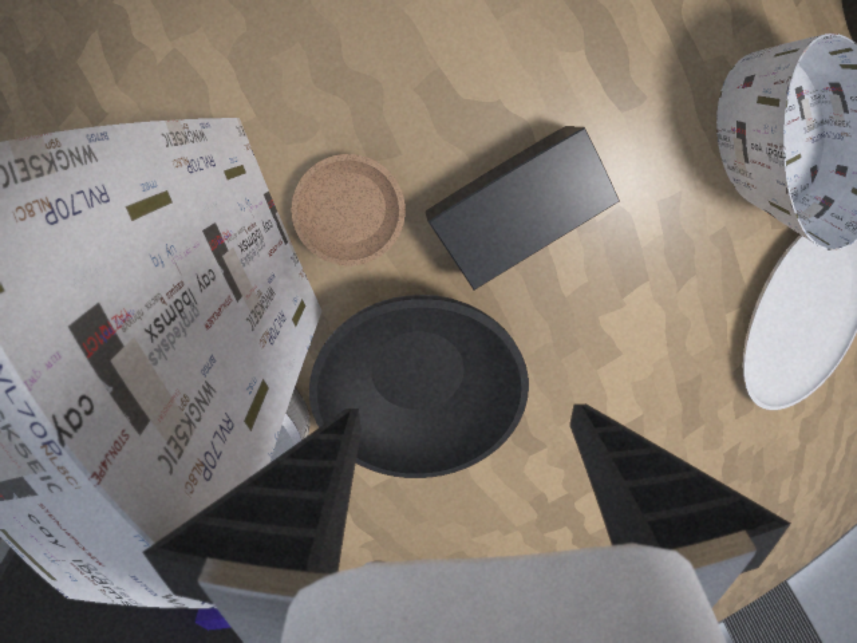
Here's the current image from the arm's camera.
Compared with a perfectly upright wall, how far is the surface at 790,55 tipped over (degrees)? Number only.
7
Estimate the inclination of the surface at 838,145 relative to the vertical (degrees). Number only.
8
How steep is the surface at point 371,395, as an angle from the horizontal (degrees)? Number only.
24
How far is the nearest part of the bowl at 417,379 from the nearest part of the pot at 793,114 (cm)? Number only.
16.4
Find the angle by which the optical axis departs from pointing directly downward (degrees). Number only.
26
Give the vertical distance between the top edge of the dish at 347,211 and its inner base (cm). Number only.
0.8
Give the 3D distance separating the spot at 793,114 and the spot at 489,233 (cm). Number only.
22.8
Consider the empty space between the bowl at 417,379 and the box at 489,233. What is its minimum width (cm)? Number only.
0.7
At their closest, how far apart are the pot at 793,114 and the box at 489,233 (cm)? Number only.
8.5
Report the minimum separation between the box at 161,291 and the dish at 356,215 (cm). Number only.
0.8
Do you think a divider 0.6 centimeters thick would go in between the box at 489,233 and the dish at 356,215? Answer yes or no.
yes
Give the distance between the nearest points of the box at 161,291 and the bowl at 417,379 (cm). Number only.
0.7
